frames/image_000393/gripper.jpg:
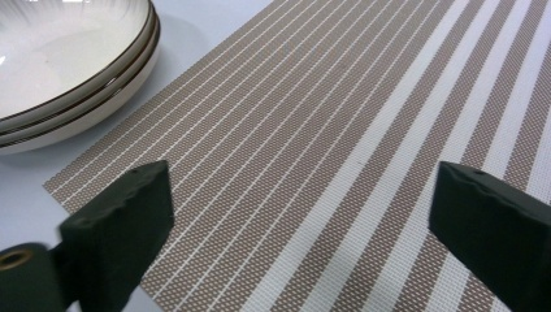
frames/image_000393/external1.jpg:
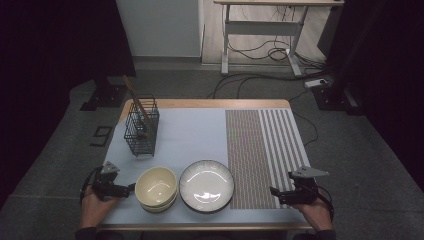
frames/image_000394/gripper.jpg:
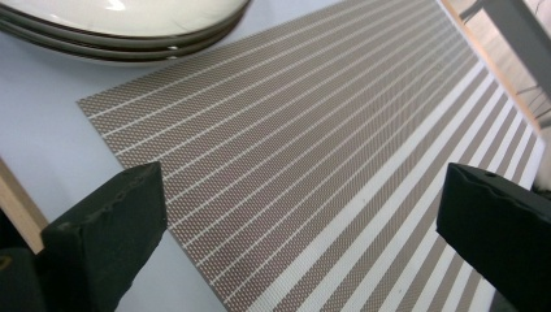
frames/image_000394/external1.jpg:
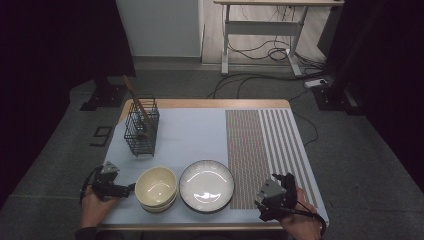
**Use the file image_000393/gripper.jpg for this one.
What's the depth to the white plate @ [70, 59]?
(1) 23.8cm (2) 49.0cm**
(1)

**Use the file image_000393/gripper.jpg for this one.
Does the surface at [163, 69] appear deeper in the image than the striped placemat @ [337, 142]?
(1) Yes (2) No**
(1)

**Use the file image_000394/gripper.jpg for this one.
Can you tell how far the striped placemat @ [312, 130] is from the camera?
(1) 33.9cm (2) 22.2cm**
(2)

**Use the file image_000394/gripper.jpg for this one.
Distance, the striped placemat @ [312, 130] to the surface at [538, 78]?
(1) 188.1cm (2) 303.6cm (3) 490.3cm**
(1)

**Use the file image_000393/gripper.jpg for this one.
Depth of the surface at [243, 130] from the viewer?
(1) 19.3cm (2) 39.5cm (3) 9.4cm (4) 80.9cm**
(1)

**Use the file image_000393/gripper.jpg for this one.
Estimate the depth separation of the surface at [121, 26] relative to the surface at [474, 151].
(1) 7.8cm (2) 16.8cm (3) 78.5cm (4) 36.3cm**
(1)

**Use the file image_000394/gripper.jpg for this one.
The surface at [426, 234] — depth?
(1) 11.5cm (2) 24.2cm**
(2)

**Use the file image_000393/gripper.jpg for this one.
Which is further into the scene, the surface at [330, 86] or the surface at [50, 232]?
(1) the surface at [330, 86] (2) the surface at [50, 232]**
(1)

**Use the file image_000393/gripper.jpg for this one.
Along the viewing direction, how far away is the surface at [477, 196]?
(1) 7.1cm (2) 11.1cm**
(1)

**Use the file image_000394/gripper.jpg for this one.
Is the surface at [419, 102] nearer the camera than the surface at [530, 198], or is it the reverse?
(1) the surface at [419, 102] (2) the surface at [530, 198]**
(2)

